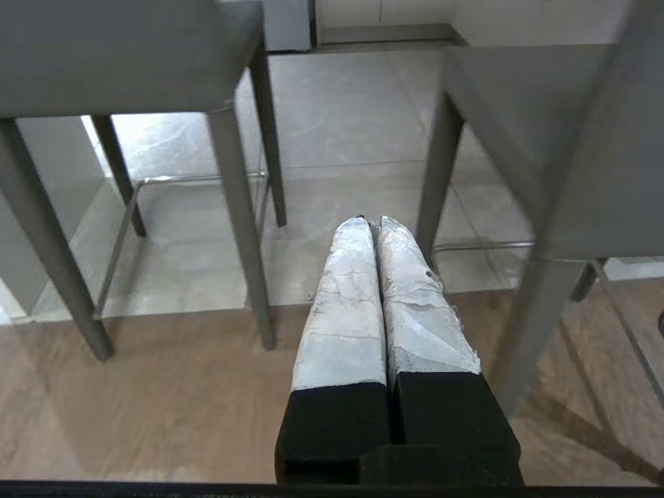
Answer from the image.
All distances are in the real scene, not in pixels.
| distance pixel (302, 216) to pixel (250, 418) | 0.64 m. |
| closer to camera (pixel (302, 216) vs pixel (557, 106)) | Pixel (557, 106). |
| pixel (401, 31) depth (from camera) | 2.41 m. |
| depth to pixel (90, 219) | 1.33 m. |
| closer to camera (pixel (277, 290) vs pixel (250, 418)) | Pixel (250, 418). |
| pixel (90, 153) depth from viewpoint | 1.43 m. |
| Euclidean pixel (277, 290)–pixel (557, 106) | 0.77 m. |
